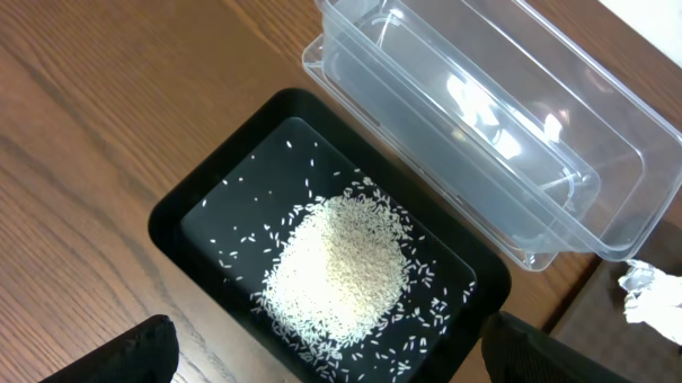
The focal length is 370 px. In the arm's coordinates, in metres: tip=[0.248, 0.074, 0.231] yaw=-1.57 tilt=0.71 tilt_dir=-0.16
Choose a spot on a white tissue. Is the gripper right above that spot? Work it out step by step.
White tissue: at (654, 287)
Spot straight below the gripper: (286, 305)
Offset right in the picture ≈ 0.343 m
Offset up in the picture ≈ 0.020 m
Picture right, in the arm's axes = (cos(yaw), sin(yaw)) = (cos(-1.57), sin(-1.57)) = (0.001, -1.000)
Picture up, in the arm's axes = (-sin(yaw), cos(yaw)) = (1.000, 0.001)
Move = offset right · picture right + offset up · picture up = 0.343 · (0.001, -1.000) + 0.020 · (1.000, 0.001) = (0.020, -0.343) m
Goal = tip + move = (0.248, 0.074) + (0.020, -0.343) = (0.268, -0.269) m
Length of the move = √(0.020² + (-0.343)²) = 0.344 m
Lined up (within 0.02 m)? 0.344 ≥ 0.02, so no
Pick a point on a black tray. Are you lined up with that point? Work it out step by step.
Black tray: at (207, 206)
Spot straight below the gripper: (286, 305)
Offset right in the picture ≈ -0.076 m
Offset up in the picture ≈ 0.087 m
Picture right, in the arm's axes = (cos(yaw), sin(yaw)) = (cos(-1.57), sin(-1.57)) = (0.001, -1.000)
Picture up, in the arm's axes = (-sin(yaw), cos(yaw)) = (1.000, 0.001)
Move = offset right · picture right + offset up · picture up = -0.076 · (0.001, -1.000) + 0.087 · (1.000, 0.001) = (0.087, 0.076) m
Goal = tip + move = (0.248, 0.074) + (0.087, 0.076) = (0.335, 0.150) m
Length of the move = √(0.087² + 0.076²) = 0.116 m
Lined up (within 0.02 m)? 0.116 ≥ 0.02, so no
